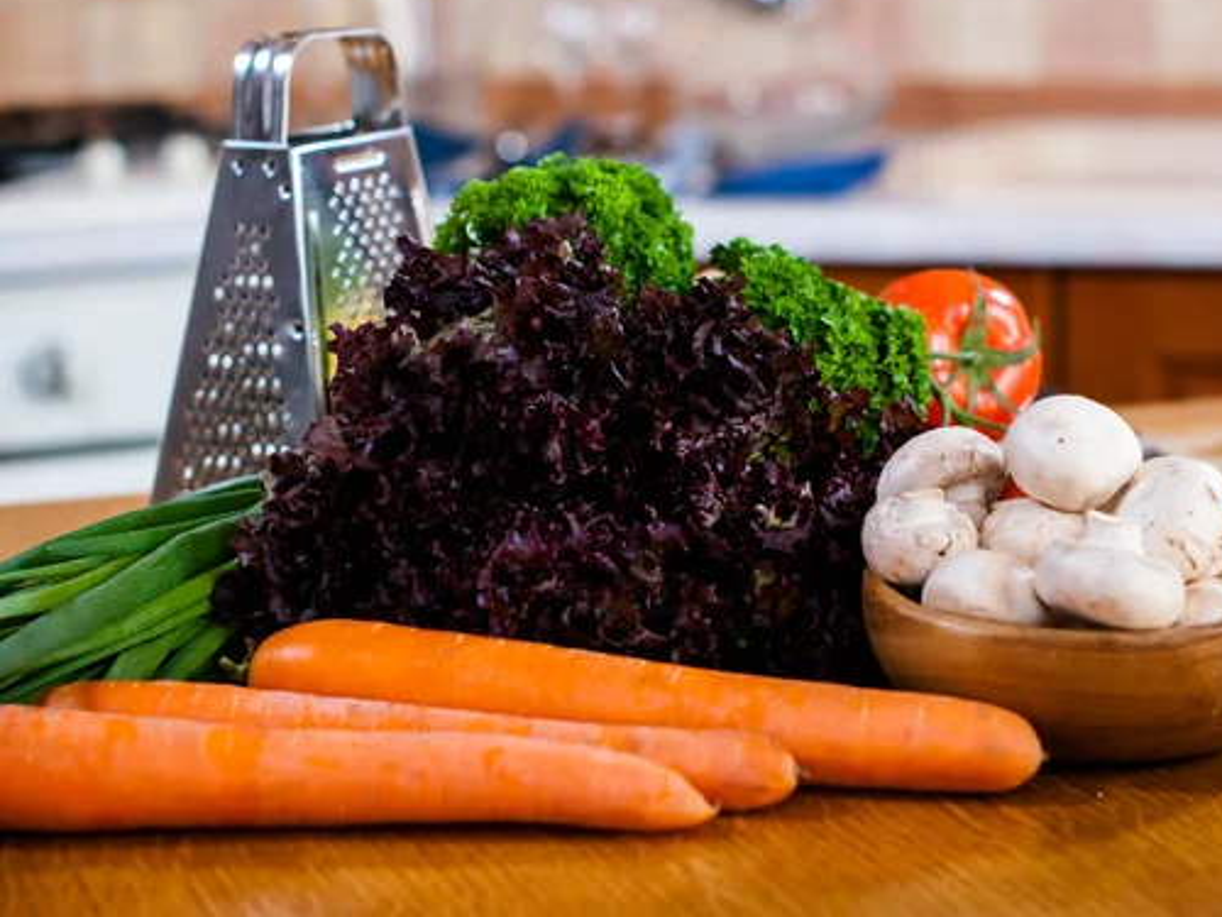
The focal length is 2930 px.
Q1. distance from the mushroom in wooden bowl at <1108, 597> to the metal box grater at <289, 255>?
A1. around 34.7 cm

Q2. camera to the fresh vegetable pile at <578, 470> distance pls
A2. around 85.6 cm

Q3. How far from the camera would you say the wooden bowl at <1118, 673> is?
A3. around 79.2 cm

